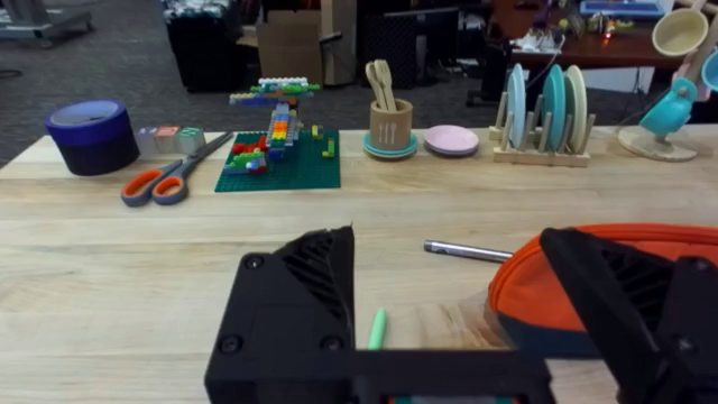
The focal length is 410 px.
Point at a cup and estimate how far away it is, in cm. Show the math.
Pixel: (389, 124)
Opposite edges: (371, 123), (411, 125)
Size in the image = sqrt((411 - 371)**2 + (125 - 123)**2) = 40 px
True size ~ 5.6 cm
Depth = focal length * true size / size in the image = 410 * 5.6 / 40 = 57.4 cm
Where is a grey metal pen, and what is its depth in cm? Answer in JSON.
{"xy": [438, 247], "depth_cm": 42.3}
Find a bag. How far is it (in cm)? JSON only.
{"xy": [530, 303], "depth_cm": 31.0}
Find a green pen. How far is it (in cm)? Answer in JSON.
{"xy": [379, 319], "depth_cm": 35.2}
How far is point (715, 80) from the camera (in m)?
0.514
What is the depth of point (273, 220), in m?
0.473
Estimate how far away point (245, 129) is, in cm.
263.6
